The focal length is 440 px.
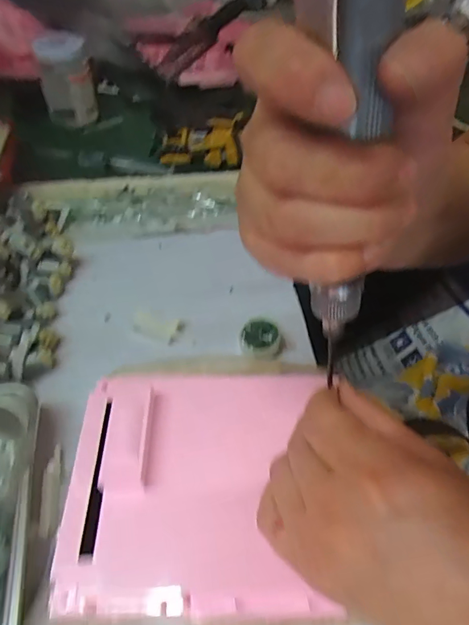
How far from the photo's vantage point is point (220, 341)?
36.0cm

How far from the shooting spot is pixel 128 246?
43.4 cm

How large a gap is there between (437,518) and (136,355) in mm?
252

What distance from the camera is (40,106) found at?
21.98 inches

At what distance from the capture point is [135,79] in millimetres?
649

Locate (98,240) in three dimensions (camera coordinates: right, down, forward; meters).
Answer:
(-0.138, -0.073, 0.442)

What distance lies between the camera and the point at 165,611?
8.25 inches

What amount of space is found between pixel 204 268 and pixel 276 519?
0.261 metres

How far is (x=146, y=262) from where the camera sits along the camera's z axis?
41.8cm

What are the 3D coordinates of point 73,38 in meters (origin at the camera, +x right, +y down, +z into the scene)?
(-0.199, -0.339, 0.539)

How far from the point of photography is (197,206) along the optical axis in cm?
45.1

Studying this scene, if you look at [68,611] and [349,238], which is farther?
[68,611]

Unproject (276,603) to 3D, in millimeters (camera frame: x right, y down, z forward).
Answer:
(20, 141, 211)

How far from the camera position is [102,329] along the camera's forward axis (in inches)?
14.65

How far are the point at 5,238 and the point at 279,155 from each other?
323mm

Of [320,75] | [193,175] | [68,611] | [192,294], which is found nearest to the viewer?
[320,75]

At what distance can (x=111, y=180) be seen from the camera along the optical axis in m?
0.485

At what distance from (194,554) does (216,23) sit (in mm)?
564

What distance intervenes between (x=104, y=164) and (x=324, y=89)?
17.30 inches

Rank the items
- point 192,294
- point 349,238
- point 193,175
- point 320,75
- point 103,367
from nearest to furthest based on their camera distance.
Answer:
point 320,75 → point 349,238 → point 103,367 → point 192,294 → point 193,175

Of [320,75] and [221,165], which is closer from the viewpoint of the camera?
[320,75]

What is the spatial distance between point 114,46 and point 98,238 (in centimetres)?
39.3

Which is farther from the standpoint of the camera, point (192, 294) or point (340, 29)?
point (192, 294)
